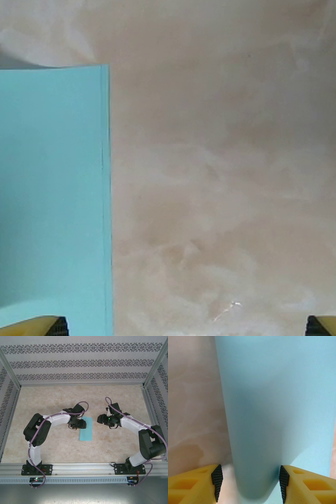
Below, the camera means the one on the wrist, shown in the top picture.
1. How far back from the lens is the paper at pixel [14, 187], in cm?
About 19.1 cm from the camera.
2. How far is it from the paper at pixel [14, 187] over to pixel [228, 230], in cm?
The distance is about 9.6 cm.
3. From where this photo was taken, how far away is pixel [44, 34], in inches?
Estimated at 7.1 in.
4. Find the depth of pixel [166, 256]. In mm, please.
Close to 160 mm.
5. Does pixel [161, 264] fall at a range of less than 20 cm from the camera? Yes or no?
Yes.
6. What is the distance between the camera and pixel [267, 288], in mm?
Its depth is about 142 mm.
